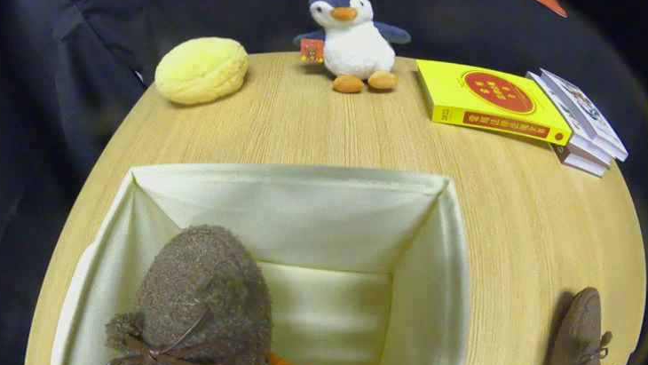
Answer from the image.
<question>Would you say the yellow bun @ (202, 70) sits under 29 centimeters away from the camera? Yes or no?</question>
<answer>No.</answer>
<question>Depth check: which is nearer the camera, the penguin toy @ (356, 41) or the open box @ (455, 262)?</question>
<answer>Looking at the penguin toy @ (356, 41) and the open box @ (455, 262), what sits nearer the lens is the open box.</answer>
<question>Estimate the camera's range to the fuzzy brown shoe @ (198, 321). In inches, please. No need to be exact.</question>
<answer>The range from the camera to the fuzzy brown shoe @ (198, 321) is 4 inches.</answer>
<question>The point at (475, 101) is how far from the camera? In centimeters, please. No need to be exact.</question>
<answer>The point at (475, 101) lies at roughly 41 centimeters from the camera.</answer>
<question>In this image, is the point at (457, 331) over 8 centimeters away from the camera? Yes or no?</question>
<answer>Yes.</answer>
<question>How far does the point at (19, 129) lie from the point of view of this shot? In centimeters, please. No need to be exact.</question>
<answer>Measured from the camera, the point at (19, 129) is 47 centimeters away.</answer>
